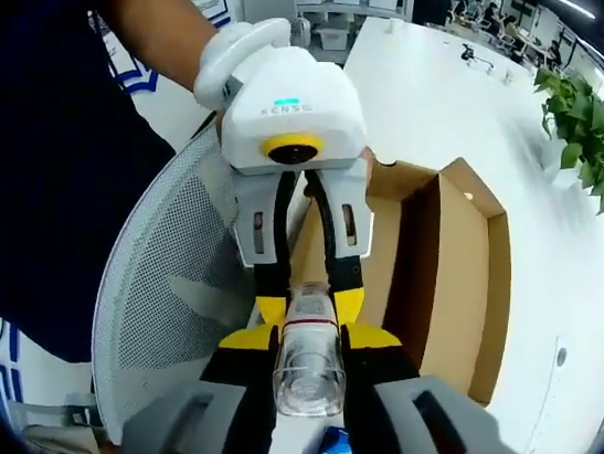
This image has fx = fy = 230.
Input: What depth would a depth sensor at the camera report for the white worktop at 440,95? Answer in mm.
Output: Roughly 490 millimeters
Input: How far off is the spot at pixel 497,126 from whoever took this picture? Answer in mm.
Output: Roughly 425 millimeters
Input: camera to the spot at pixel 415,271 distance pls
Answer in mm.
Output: Roughly 269 millimeters
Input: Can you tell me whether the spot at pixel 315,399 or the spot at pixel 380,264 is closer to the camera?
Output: The spot at pixel 315,399
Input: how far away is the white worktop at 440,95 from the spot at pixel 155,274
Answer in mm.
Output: Roughly 751 millimeters
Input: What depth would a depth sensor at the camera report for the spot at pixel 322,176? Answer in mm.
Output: Roughly 145 millimeters
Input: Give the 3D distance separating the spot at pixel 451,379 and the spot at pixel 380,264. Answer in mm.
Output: Roughly 189 millimeters
